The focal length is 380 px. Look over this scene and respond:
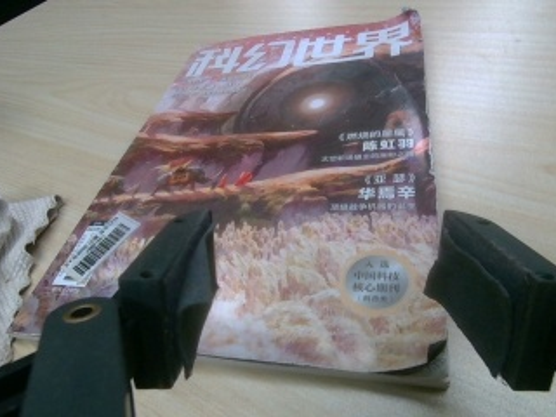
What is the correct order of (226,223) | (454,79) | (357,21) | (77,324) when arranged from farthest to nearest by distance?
(357,21)
(454,79)
(226,223)
(77,324)

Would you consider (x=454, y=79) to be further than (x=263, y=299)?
Yes

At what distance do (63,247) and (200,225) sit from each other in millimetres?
146

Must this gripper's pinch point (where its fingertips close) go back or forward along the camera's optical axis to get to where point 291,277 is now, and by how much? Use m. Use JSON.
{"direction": "forward", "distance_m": 0.047}

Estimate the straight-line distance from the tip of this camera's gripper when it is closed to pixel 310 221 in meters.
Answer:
0.063

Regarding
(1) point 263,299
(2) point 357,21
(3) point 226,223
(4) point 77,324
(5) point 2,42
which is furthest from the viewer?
(5) point 2,42

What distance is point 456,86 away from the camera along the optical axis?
0.741ft

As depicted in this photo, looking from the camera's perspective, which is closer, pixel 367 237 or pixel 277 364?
pixel 277 364

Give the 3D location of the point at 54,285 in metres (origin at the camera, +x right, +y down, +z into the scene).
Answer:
(-0.108, 0.037, 0.185)

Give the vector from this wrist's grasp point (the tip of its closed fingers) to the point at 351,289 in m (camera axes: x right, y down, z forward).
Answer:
(0.016, 0.025, 0.035)

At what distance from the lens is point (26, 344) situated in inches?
6.67

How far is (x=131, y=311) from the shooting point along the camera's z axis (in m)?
0.068

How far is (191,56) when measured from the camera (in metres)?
0.322

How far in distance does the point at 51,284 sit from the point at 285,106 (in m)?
0.162

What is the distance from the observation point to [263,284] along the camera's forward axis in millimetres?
159

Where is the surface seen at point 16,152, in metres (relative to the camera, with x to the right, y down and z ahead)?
(-0.202, -0.044, 0.297)

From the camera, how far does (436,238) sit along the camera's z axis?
15.2cm

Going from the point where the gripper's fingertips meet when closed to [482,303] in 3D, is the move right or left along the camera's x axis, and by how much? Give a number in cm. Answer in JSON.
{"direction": "right", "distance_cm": 3.0}

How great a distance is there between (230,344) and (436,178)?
4.88 inches

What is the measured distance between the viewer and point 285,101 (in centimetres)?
24.3

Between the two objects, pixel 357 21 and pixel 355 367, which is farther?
pixel 357 21

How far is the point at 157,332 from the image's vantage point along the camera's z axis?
0.226 feet

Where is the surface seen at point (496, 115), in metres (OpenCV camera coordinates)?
(0.119, -0.051, 0.201)

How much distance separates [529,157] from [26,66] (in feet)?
1.569

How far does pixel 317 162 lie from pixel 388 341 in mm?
100

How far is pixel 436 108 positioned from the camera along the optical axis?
0.216m

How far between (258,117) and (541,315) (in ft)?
0.651
